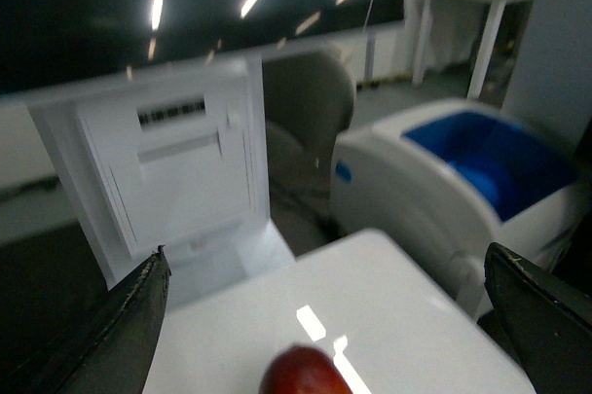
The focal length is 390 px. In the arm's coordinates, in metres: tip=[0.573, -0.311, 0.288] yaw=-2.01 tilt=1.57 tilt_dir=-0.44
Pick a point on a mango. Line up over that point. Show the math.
Mango: pixel (305, 374)
Going straight down, the gripper lands: below the image
Gap right in the image ≈ 0.001 m
Gap up in the image ≈ 0.066 m
Image right, in the arm's axes = (cos(yaw), sin(yaw)) = (cos(-2.01), sin(-2.01)) = (-0.425, -0.905)
Image up, in the arm's axes = (-sin(yaw), cos(yaw)) = (0.905, -0.425)
Move = gap right · image right + gap up · image up = 0.001 · (-0.425, -0.905) + 0.066 · (0.905, -0.425) = (0.059, -0.029) m
Target = tip + move = (0.573, -0.311) + (0.059, -0.029) = (0.632, -0.340) m
Distance to move = √(0.059² + (-0.029)²) = 0.066 m
Lined up before the move (within 0.02 m)? 0.066 ≥ 0.02, so no
